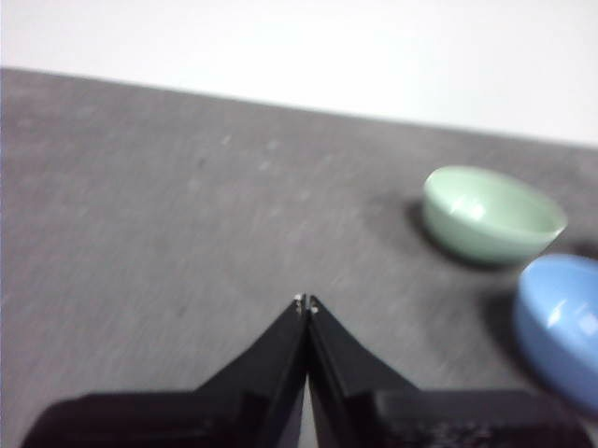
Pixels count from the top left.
Which half of the picture would contain the blue bowl located at (555,316), right or left, after a flip that keeps the top and bottom edges where they are? left
Is a small leftward camera yaw a good way to centre the blue bowl located at (555,316)? no
